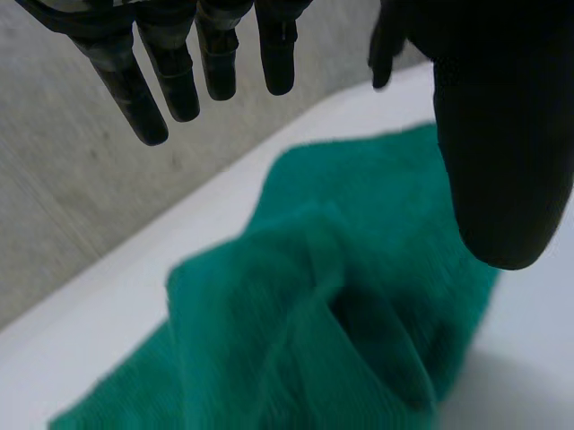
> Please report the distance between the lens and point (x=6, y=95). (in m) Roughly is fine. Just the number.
0.52
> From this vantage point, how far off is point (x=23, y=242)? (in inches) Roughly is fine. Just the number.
21
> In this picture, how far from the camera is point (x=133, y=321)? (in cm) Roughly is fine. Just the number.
31
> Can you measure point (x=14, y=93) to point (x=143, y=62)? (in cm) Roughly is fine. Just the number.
21
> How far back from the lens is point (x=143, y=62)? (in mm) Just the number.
631
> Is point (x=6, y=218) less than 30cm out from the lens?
Nope.
